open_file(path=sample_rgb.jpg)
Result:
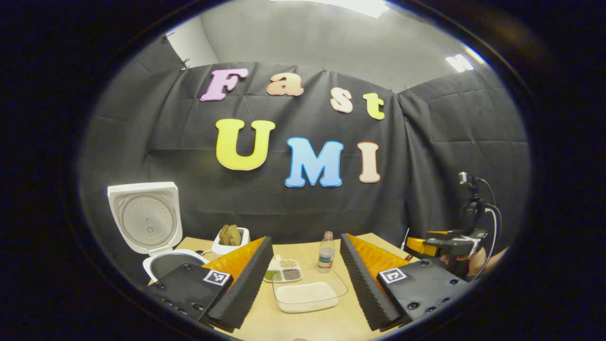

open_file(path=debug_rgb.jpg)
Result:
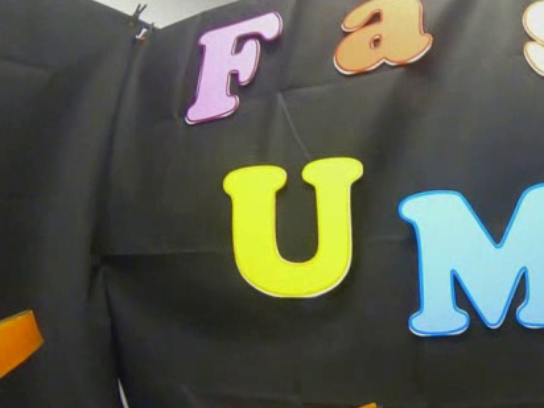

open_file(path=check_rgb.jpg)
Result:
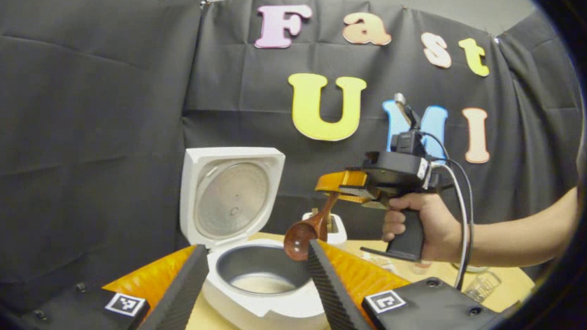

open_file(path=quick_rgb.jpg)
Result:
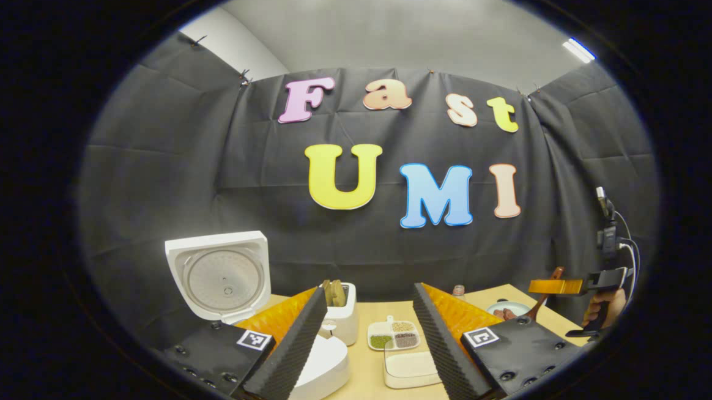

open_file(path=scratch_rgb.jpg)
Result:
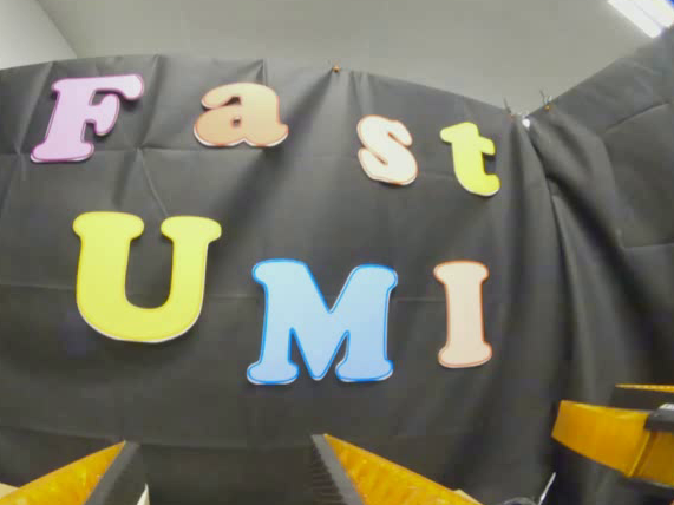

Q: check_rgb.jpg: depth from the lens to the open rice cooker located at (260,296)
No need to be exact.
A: 367 millimeters
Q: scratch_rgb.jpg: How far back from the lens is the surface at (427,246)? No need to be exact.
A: 1005 millimeters
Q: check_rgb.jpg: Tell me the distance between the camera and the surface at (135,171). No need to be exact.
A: 711 millimeters
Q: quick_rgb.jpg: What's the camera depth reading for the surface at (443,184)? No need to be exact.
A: 834 millimeters
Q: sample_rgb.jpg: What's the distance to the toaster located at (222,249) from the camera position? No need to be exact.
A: 434 millimeters
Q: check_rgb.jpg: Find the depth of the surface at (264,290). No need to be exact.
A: 505 millimeters
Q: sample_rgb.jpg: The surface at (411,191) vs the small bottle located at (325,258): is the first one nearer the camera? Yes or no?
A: No
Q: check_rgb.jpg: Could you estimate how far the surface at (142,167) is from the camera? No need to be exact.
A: 746 millimeters
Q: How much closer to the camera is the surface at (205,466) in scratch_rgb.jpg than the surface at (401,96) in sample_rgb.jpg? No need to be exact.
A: 232 millimeters
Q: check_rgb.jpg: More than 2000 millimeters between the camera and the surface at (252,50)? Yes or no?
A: No
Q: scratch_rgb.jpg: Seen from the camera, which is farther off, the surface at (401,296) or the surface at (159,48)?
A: The surface at (159,48)
